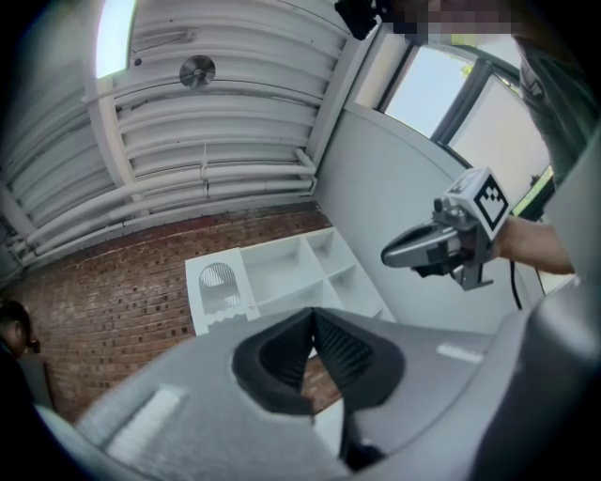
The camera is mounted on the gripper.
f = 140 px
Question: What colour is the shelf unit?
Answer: White

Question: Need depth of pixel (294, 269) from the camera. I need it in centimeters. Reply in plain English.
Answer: Around 104.6 cm.

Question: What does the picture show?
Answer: A tilted fisheye view past dark gripper jaws into a room with a brick wall, a white shelf unit, a white ceiling with pipes, and a person holding a gripper device with a black-and-white marker.

